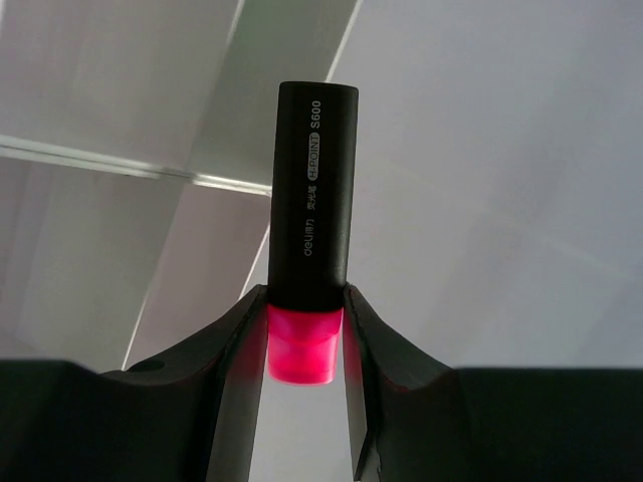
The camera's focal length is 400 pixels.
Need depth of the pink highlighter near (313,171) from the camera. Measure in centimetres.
~12.3 centimetres.
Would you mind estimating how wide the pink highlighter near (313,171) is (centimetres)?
~2.6 centimetres.
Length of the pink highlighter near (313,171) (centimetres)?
~9.7 centimetres.
